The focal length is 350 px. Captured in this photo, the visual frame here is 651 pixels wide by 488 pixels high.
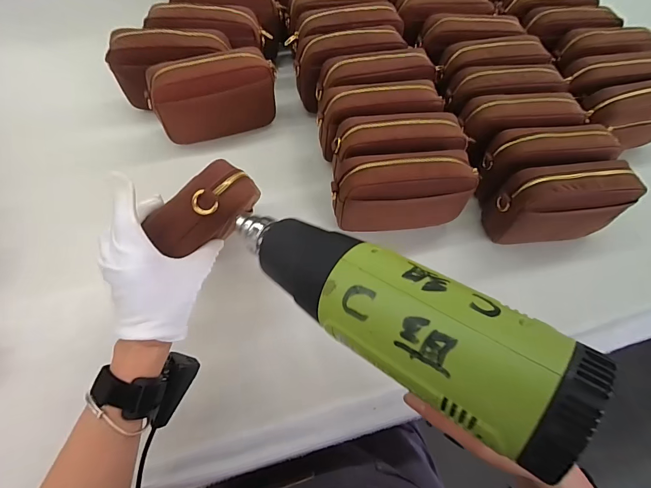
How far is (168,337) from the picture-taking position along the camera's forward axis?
33.1cm

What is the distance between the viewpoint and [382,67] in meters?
0.544

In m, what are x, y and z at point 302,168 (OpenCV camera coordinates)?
(-0.040, -0.131, 0.617)

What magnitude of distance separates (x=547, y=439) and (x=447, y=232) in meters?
0.435

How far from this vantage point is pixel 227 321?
0.446 meters

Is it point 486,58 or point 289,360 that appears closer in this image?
point 289,360

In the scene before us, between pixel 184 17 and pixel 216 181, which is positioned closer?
pixel 216 181

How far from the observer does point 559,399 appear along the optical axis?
0.156m

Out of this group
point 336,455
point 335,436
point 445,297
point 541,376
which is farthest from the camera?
point 336,455

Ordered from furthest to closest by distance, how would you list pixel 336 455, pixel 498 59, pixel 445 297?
pixel 498 59, pixel 336 455, pixel 445 297

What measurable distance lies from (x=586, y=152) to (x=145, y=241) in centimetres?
55.2

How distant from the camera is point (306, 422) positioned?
1.383 ft

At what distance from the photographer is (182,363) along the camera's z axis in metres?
0.372

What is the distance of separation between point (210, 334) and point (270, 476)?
0.218 meters

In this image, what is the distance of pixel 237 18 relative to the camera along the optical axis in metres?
0.584

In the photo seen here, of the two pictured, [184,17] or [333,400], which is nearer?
[333,400]

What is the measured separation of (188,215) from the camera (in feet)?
1.131

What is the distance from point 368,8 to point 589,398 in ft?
2.137

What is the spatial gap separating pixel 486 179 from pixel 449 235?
3.99 inches

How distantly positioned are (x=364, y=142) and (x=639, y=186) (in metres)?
0.362

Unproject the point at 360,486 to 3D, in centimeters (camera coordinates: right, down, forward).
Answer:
(4.3, 29.4, 42.9)

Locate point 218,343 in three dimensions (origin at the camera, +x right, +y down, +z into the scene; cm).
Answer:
(-13.4, 12.4, 44.1)

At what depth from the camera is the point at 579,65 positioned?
588 millimetres
